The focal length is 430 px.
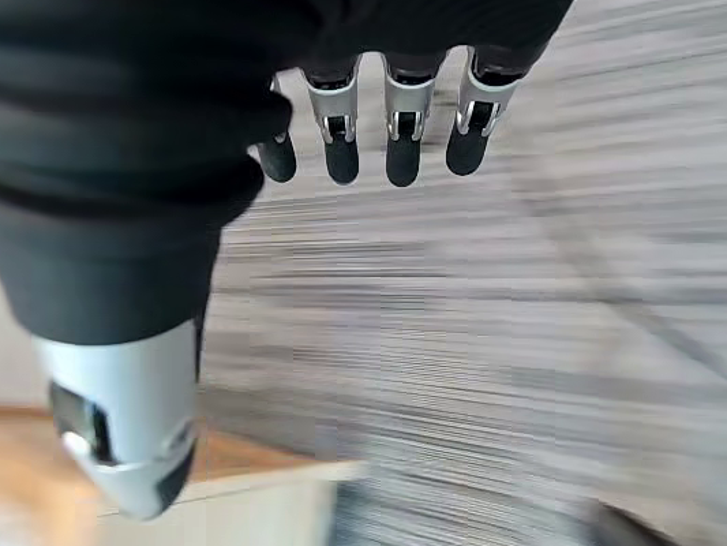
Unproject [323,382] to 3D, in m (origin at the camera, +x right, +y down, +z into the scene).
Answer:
(-0.068, 0.188, 0.730)

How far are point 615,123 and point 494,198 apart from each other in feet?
0.670

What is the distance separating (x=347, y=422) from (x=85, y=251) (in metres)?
0.686

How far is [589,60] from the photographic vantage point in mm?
720

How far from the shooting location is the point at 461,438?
608mm

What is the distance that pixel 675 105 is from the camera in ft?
2.101

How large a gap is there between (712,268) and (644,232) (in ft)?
0.291

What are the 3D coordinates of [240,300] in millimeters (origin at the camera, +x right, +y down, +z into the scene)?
(-250, 57, 870)

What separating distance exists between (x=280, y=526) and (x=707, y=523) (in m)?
0.469

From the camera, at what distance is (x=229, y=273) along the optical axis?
0.911 m

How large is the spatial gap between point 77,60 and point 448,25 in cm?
4.9

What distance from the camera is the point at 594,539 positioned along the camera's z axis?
50.6cm

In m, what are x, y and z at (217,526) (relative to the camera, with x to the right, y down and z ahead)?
(-0.133, 0.231, 0.388)

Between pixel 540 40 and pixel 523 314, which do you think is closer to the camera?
pixel 540 40

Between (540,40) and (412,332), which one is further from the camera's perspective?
(412,332)

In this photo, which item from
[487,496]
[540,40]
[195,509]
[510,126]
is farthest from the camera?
[510,126]

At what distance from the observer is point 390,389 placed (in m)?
0.675

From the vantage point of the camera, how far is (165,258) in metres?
0.054

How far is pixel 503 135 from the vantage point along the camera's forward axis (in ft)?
2.426

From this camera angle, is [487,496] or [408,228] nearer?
[487,496]

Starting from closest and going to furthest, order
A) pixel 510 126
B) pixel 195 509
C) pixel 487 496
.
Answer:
pixel 195 509
pixel 487 496
pixel 510 126

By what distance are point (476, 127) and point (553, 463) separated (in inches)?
21.24

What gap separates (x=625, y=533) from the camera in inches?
19.38
